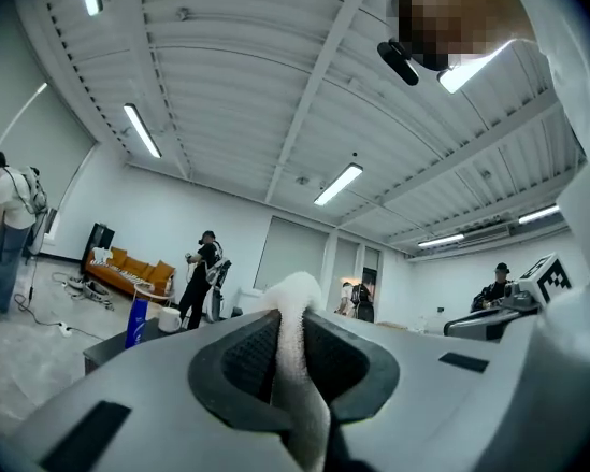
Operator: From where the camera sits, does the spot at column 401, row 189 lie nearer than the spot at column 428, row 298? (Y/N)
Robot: Y.
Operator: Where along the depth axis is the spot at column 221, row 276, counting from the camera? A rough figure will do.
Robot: 218cm.
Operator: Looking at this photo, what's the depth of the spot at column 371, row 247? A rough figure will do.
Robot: 475cm.
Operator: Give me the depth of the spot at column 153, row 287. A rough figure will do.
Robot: 199cm.
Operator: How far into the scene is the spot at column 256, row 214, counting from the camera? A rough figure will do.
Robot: 381cm.
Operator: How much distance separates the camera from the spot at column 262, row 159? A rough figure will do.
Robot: 260cm.
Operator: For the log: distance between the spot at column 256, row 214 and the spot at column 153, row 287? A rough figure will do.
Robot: 260cm.
